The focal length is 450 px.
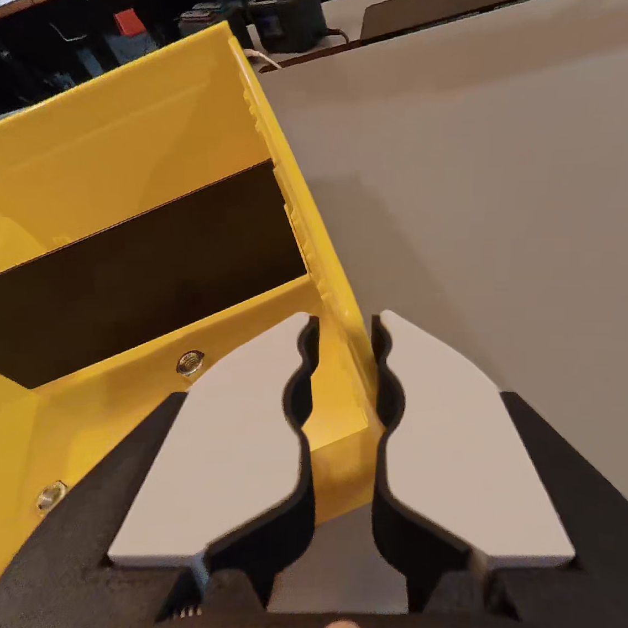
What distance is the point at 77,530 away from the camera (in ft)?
0.224

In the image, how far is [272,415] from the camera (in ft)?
0.287

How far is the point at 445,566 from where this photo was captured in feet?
0.204

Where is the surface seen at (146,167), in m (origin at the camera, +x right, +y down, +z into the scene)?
(-0.115, -0.101, 0.336)

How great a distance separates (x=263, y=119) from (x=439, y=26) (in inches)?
14.16

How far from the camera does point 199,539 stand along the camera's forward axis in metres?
0.065

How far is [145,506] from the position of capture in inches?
2.79

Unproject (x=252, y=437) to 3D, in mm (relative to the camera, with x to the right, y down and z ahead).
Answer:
(-11, 23, 83)

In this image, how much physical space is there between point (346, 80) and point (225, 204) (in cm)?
29.6

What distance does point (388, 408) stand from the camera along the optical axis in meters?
0.102

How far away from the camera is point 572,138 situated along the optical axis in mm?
284

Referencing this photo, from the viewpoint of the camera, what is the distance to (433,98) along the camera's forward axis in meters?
0.374

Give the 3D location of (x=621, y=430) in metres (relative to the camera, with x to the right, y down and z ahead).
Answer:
(0.123, 0.046, 0.162)

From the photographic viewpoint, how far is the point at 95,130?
12.55 inches
